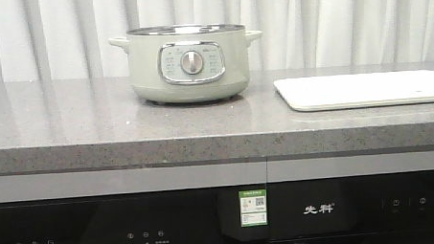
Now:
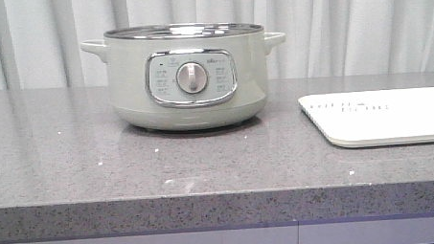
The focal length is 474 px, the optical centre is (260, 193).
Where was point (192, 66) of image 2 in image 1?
[192, 54]
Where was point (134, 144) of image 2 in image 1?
[150, 112]
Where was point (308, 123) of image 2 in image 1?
[278, 98]
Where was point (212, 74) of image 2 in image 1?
[206, 59]
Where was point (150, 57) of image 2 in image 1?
[161, 48]
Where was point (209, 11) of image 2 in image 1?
[204, 15]
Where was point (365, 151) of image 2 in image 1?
[316, 113]
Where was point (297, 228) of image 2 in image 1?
[266, 163]
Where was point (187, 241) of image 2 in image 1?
[190, 172]
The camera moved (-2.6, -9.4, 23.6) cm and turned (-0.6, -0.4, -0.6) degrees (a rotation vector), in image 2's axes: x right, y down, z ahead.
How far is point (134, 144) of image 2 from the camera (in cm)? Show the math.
In image 1: (150, 112)
Lens distortion: small
Corrected for the turn = (150, 112) rotated by (0.6, 0.4, 0.6) degrees = (154, 106)
Shift in y = 106 - 144 = -38 px
Pixels from centre = 106 - 193 = -87 px
Depth = (focal length × move down - pixels from centre × move ahead) / shift = (474 × (-9.4) - (-87) × 23.6) / (-38) = (-4455.6 - (-2053.2)) / (-38) = -2402.4 / (-38) = 63.2 cm
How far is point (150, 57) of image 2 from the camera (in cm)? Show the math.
In image 1: (161, 48)
Lens distortion: small
Corrected for the turn = (161, 48) rotated by (0.6, 0.4, 0.6) degrees = (166, 42)
Shift in x = 166 - 150 = 16 px
Pixels from centre = 166 - 260 = -94 px
Depth = (focal length × move right - pixels from centre × move ahead) / shift = (474 × (-2.6) - (-94) × 23.6) / 16 = (-1232.4 - (-2218.4)) / 16 = 986 / 16 = 61.6 cm
